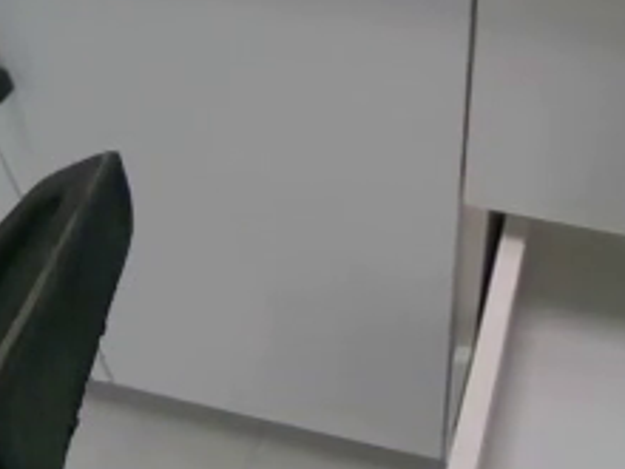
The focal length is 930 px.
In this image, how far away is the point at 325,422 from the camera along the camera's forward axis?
1.051 m

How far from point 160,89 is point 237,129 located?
0.061 m

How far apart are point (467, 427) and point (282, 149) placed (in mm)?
242

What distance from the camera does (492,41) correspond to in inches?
22.19

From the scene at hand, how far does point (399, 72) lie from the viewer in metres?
0.606

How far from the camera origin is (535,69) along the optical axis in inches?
22.44

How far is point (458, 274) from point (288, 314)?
192 millimetres

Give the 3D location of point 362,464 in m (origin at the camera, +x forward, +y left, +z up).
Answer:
(1.159, -0.061, -0.279)

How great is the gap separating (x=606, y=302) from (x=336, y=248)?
258 millimetres

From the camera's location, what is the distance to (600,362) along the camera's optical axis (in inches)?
31.68

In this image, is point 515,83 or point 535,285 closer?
point 515,83

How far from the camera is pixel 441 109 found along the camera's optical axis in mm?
621

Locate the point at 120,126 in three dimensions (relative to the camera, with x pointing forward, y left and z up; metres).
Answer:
(0.737, 0.145, 0.083)

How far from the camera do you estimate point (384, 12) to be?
569 millimetres

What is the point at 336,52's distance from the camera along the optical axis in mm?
608

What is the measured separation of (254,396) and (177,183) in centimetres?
35.8

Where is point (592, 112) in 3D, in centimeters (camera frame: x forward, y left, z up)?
(58.4, -17.6, 7.8)

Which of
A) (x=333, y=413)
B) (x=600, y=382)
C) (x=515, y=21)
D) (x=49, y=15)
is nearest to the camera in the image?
(x=515, y=21)

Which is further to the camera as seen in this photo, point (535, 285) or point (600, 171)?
point (535, 285)

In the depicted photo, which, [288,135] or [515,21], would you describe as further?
[288,135]

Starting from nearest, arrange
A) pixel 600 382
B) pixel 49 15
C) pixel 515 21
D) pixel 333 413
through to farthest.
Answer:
1. pixel 515 21
2. pixel 49 15
3. pixel 600 382
4. pixel 333 413

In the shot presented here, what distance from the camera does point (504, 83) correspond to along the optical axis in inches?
23.09

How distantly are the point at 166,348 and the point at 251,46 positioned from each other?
0.472 m
